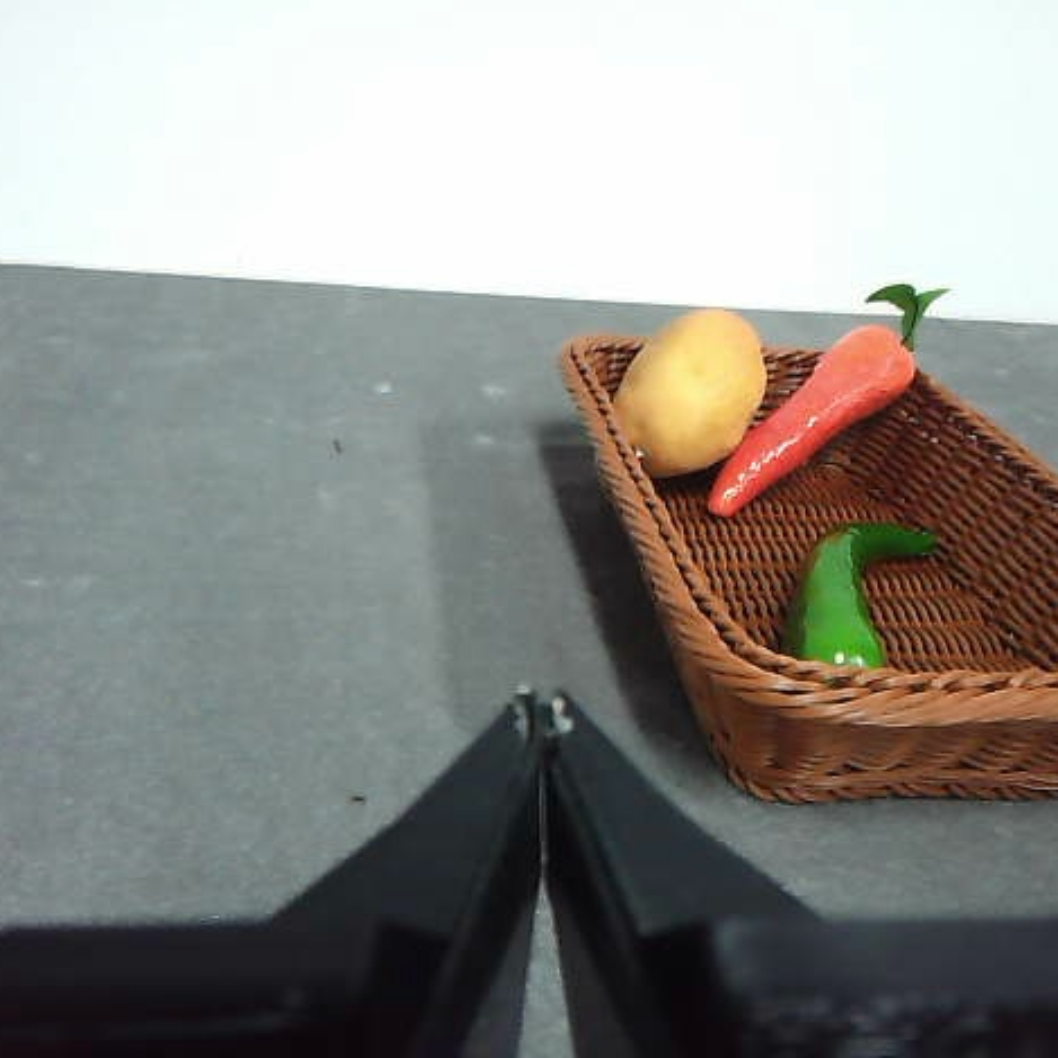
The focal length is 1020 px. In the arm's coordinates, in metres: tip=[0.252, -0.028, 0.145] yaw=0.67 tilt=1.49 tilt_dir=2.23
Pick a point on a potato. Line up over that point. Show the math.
Potato: pixel (689, 386)
Spot straight below the gripper: below the image
Offset right in the image ~ 0.070 m
Offset up in the image ~ 0.325 m
Image right, in the arm's axes = (cos(yaw), sin(yaw)) = (cos(0.67), sin(0.67)) = (0.784, 0.621)
Image up, in the arm's axes = (-sin(yaw), cos(yaw)) = (-0.621, 0.784)
Move = offset right * image right + offset up * image up = 0.070 * (0.784, 0.621) + 0.325 * (-0.621, 0.784) = (-0.147, 0.298) m
New position = tip + move = (0.252, -0.028) + (-0.147, 0.298) = (0.105, 0.270) m
Length of the move = sqrt((-0.147)**2 + 0.298**2) = 0.332 m
Already lined up (within 0.02 m)? 0.332 >= 0.02, so no
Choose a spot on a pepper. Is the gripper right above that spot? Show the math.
Pepper: pixel (840, 601)
Spot straight below the gripper: below the image
Offset right in the image ~ 0.113 m
Offset up in the image ~ 0.202 m
Image right, in the arm's axes = (cos(yaw), sin(yaw)) = (cos(0.67), sin(0.67)) = (0.784, 0.621)
Image up, in the arm's axes = (-sin(yaw), cos(yaw)) = (-0.621, 0.784)
Move = offset right * image right + offset up * image up = 0.113 * (0.784, 0.621) + 0.202 * (-0.621, 0.784) = (-0.037, 0.229) m
New position = tip + move = (0.252, -0.028) + (-0.037, 0.229) = (0.215, 0.201) m
Length of the move = sqrt((-0.037)**2 + 0.229**2) = 0.232 m
Lined up (within 0.02 m)? 0.232 >= 0.02, so no
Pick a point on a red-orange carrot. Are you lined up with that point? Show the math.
Red-orange carrot: pixel (813, 416)
Spot straight below the gripper: below the image
Offset right in the image ~ 0.136 m
Offset up in the image ~ 0.353 m
Image right, in the arm's axes = (cos(yaw), sin(yaw)) = (cos(0.67), sin(0.67)) = (0.784, 0.621)
Image up, in the arm's axes = (-sin(yaw), cos(yaw)) = (-0.621, 0.784)
Move = offset right * image right + offset up * image up = 0.136 * (0.784, 0.621) + 0.353 * (-0.621, 0.784) = (-0.113, 0.361) m
New position = tip + move = (0.252, -0.028) + (-0.113, 0.361) = (0.139, 0.333) m
Length of the move = sqrt((-0.113)**2 + 0.361**2) = 0.378 m
Lined up (within 0.02 m)? 0.378 >= 0.02, so no
